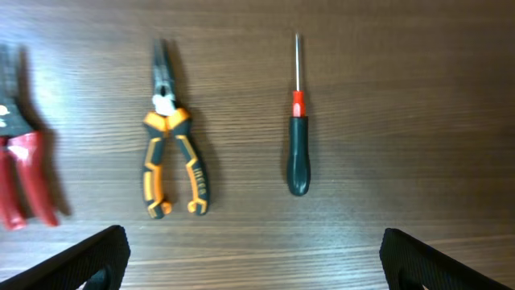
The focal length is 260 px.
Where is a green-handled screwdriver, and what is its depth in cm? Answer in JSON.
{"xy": [299, 169], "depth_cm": 24.5}
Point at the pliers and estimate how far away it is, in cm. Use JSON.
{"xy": [169, 119], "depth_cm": 23.2}
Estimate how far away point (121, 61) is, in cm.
23.8
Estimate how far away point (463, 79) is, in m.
0.253
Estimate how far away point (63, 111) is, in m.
0.245
